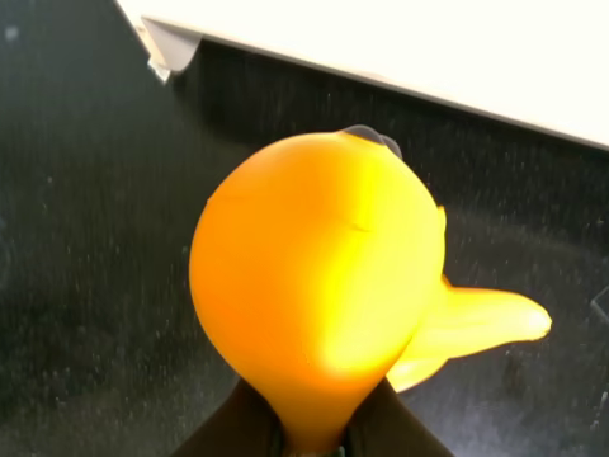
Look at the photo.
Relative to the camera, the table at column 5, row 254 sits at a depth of 12.6 inches.
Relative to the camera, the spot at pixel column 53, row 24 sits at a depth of 15.3 inches.
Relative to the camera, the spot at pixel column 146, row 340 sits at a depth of 11.6 inches.
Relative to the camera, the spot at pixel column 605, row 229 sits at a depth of 12.0 inches.
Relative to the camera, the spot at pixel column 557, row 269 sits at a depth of 11.7 inches.
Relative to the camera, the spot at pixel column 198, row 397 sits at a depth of 11.1 inches.
